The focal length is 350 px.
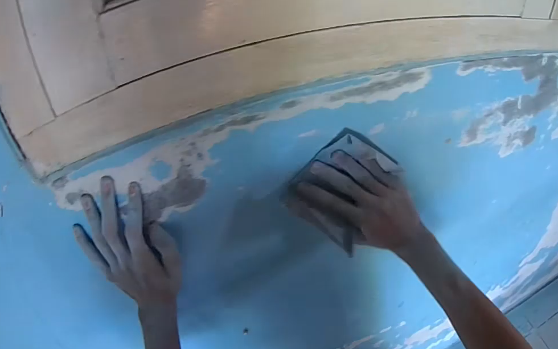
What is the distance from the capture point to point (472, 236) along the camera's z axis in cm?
61.3

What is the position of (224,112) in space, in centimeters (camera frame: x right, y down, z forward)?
(-4.8, -5.1, 28.9)

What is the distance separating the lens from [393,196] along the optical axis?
0.382 m

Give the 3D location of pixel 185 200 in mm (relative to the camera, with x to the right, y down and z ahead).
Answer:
(-93, 23, 335)

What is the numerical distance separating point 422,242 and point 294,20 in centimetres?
28.5

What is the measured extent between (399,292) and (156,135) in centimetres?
55.9

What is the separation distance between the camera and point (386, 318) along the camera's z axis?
721 mm

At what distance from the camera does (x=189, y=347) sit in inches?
20.57

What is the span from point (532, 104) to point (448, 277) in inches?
10.95

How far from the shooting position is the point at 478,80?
0.339m

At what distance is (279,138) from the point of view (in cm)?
32.4

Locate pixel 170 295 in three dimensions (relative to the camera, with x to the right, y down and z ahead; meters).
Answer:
(-0.127, 0.125, 0.360)

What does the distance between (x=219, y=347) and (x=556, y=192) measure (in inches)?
31.84

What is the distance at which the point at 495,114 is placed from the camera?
0.387m

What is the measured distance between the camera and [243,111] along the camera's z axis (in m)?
0.293

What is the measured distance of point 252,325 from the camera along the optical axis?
54.3 cm
